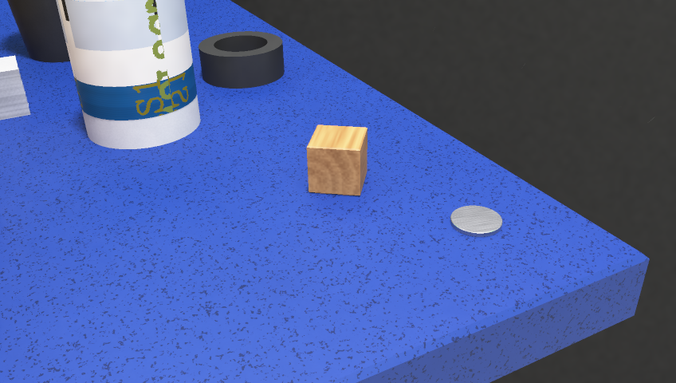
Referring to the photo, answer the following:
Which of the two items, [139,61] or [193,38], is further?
[193,38]

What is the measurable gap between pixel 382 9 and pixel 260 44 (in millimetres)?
561

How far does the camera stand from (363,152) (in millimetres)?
266

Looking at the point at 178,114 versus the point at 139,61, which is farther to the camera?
the point at 178,114

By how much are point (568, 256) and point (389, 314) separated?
72mm

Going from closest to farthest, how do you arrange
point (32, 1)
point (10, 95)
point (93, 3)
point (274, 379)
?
point (274, 379)
point (93, 3)
point (10, 95)
point (32, 1)

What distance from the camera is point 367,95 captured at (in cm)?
36.3

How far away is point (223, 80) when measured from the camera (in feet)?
1.231

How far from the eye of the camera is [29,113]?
348 mm

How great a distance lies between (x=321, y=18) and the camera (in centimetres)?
110.4

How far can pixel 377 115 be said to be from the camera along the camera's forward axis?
0.339m

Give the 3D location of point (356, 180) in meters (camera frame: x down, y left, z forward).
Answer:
(-0.004, -0.008, 0.263)

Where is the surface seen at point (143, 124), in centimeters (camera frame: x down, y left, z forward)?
(-3.2, 9.1, 30.4)

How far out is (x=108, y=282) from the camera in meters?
0.221

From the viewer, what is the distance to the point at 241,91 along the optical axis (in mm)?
372

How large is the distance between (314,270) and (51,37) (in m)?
0.286

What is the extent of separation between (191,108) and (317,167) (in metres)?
0.092
